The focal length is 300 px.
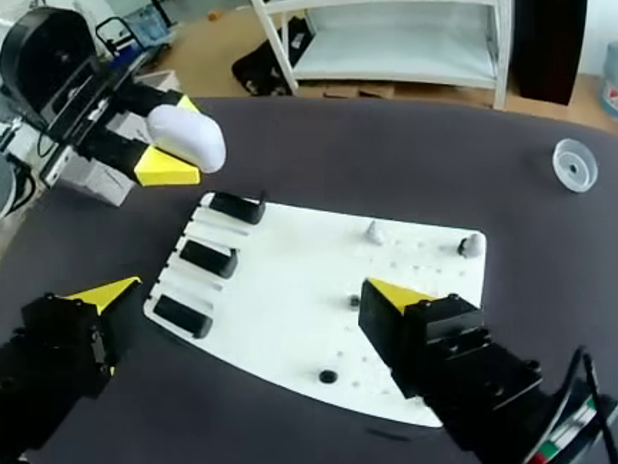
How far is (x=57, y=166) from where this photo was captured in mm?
147

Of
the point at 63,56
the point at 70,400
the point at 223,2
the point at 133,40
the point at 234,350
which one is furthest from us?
the point at 223,2

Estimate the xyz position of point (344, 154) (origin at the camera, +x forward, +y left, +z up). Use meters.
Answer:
(0.321, -0.040, 0.083)

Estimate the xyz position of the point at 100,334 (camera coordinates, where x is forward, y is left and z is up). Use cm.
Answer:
(6.6, 5.5, -3.2)

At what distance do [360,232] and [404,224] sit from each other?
0.131 ft

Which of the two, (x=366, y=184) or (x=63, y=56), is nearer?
(x=63, y=56)

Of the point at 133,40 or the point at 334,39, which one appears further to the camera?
the point at 133,40

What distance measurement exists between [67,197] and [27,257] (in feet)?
0.494

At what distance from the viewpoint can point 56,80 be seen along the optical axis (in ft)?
0.417

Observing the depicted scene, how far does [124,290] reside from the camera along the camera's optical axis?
0.287 feet

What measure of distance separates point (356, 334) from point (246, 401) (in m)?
0.104

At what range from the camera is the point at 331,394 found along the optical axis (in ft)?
0.675

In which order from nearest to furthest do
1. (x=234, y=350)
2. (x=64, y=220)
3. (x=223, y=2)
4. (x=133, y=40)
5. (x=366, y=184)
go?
(x=234, y=350) < (x=366, y=184) < (x=64, y=220) < (x=133, y=40) < (x=223, y=2)

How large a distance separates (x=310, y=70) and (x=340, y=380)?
1.557m

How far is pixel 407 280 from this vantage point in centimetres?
23.4

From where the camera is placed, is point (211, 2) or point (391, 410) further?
point (211, 2)

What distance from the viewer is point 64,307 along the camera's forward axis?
6.2 centimetres

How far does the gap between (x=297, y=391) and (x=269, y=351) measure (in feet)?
0.137

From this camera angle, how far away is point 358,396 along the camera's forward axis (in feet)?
0.658

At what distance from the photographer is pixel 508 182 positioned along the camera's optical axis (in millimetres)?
251

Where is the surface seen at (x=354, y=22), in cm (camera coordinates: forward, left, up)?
(151.5, -33.3, 125.5)

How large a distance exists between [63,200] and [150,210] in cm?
27.1

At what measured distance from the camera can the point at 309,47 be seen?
155.9 centimetres
